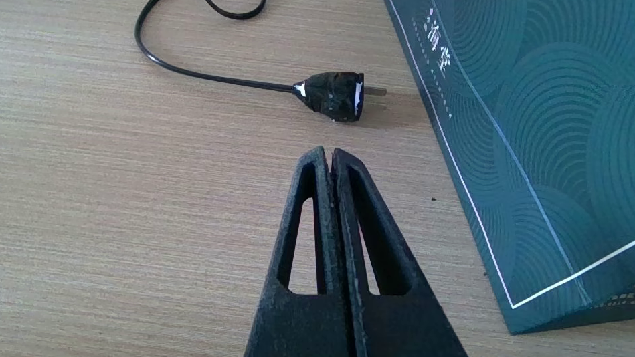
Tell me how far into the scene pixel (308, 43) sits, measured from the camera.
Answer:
319 mm
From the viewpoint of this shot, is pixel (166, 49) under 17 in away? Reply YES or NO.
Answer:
YES
